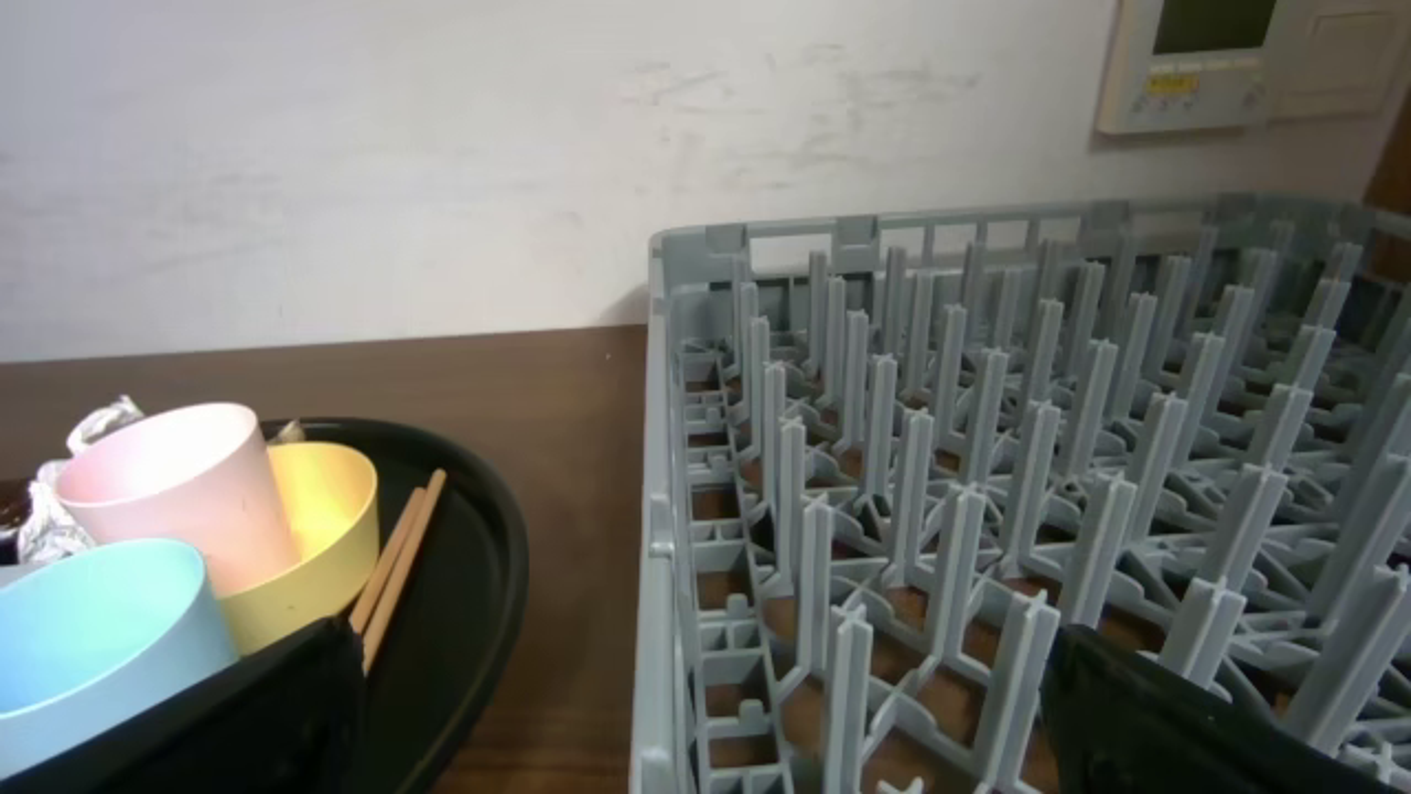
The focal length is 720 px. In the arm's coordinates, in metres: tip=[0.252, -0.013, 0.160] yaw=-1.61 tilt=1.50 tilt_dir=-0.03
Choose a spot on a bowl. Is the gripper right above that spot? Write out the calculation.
Bowl: at (115, 631)
Spot straight below the gripper: below the image
Offset right in the image ≈ -0.219 m
Offset up in the image ≈ 0.116 m
Image right, in the arm's axes = (cos(yaw), sin(yaw)) = (cos(-1.61), sin(-1.61)) = (-0.039, -0.999)
Image up, in the arm's axes = (-sin(yaw), cos(yaw)) = (0.999, -0.039)
Move = offset right · image right + offset up · image up = -0.219 · (-0.039, -0.999) + 0.116 · (0.999, -0.039) = (0.124, 0.214) m
New position = tip + move = (0.252, -0.013) + (0.124, 0.214) = (0.376, 0.201) m
Distance to move = √(0.124² + 0.214²) = 0.247 m
Lined up (within 0.02 m)? 0.247 ≥ 0.02, so no
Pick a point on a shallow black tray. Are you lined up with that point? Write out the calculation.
Shallow black tray: at (453, 631)
Spot straight below the gripper: below the image
Offset right in the image ≈ -0.122 m
Offset up in the image ≈ 0.164 m
Image right, in the arm's axes = (cos(yaw), sin(yaw)) = (cos(-1.61), sin(-1.61)) = (-0.039, -0.999)
Image up, in the arm's axes = (-sin(yaw), cos(yaw)) = (0.999, -0.039)
Move = offset right · image right + offset up · image up = -0.122 · (-0.039, -0.999) + 0.164 · (0.999, -0.039) = (0.169, 0.115) m
New position = tip + move = (0.252, -0.013) + (0.169, 0.115) = (0.421, 0.102) m
Distance to move = √(0.169² + 0.115²) = 0.204 m
Lined up (within 0.02 m)? 0.204 ≥ 0.02, so no
